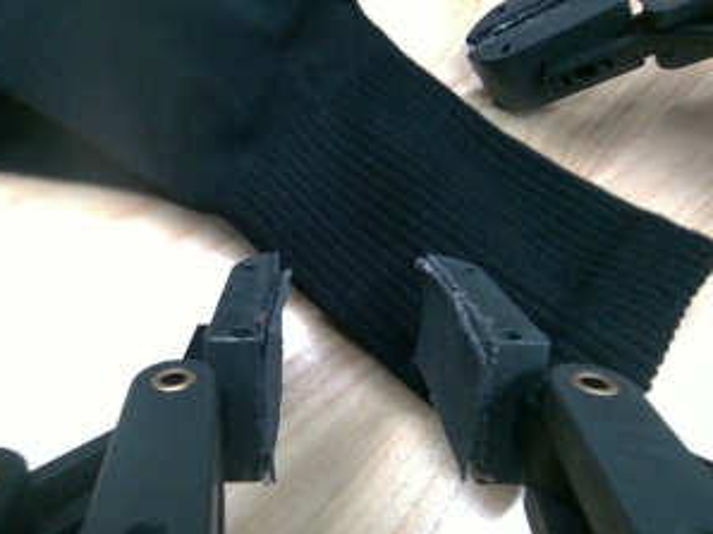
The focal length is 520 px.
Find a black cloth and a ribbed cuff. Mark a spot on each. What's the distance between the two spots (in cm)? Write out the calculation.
Black cloth: at (235, 94), depth ≈ 12.9 cm
Ribbed cuff: at (384, 178), depth ≈ 12.1 cm
Difference in the image plane ≈ 4.2 cm
Depth difference = 12.9 − 12.1 = 0.8 cm
Distance = √(difference in the image plane² + depth difference²) = √(4.2² + 0.8²) = 4.3 cm
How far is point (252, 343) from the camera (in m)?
0.070
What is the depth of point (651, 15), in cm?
11.6
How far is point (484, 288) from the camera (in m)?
0.083
